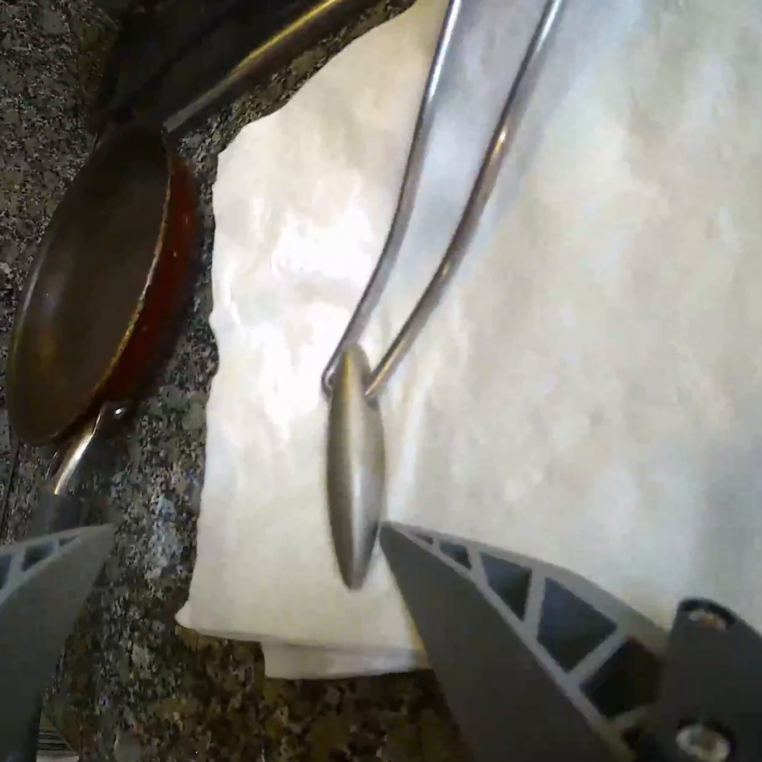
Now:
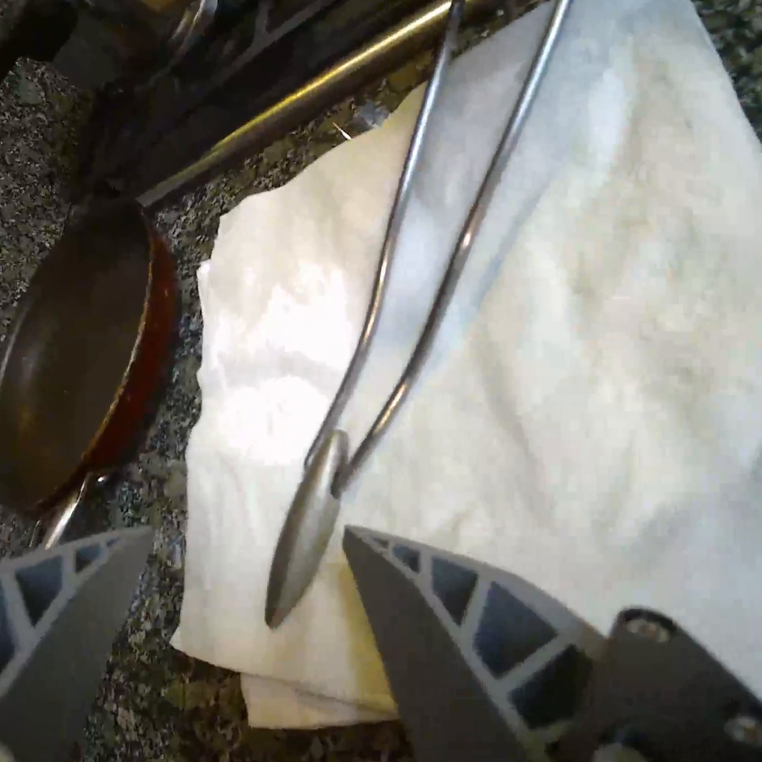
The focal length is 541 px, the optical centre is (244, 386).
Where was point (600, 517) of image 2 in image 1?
[671, 427]
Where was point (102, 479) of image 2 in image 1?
[119, 412]
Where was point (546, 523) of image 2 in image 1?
[604, 436]
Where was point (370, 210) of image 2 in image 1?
[403, 93]
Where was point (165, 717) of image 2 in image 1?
[178, 656]
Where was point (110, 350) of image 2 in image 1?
[131, 281]
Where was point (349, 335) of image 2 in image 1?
[374, 242]
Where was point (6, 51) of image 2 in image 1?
out of view
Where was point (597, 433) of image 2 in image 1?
[668, 327]
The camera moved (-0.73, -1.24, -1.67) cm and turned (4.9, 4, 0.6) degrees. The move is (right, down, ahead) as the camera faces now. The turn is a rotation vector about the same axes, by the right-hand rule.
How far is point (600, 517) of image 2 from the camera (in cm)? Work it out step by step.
Match in image 1: (671, 427)
Lens distortion: too large to triangulate
Estimated depth ≈ 9.7 cm
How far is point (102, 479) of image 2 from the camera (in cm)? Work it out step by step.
Match in image 1: (119, 412)
Lens distortion: small
With the camera's turn undone = (119, 412) rotated by (-4.9, -4, -0.6) degrees = (78, 461)
Disparity in x = 78 − 102 = -24 px
Pixels from centre = 78 − 244 = -166 px
Depth = (focal length × move right − pixels from centre × move ahead) ÷ disparity = (541 × (-0.73) − (-166) × (-1.67)) ÷ (-24) = (-394.93 − 277.22) ÷ (-24) = -672.15 ÷ (-24) = 28.0 cm
